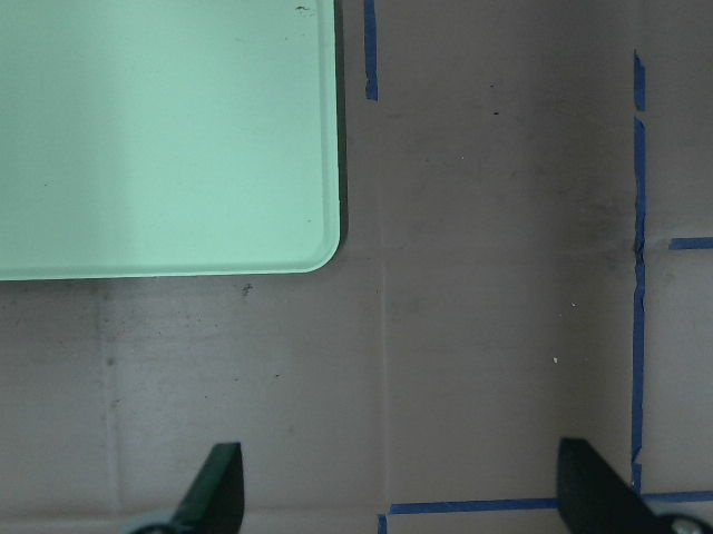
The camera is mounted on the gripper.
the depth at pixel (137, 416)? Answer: That's 46.3 centimeters.
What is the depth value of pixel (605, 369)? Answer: It's about 46.8 centimeters away.
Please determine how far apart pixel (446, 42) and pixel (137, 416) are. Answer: They're about 42.9 centimeters apart.
